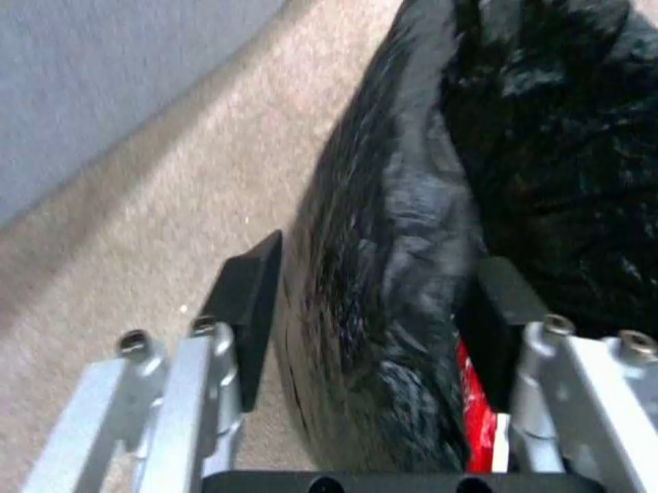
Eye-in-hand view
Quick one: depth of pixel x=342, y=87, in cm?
46.1 cm
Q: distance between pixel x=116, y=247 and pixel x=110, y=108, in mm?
102 mm
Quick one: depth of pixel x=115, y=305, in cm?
32.4 cm
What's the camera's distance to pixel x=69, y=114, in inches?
11.5 in
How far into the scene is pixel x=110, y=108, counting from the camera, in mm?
323 mm
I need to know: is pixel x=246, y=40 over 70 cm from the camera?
nope
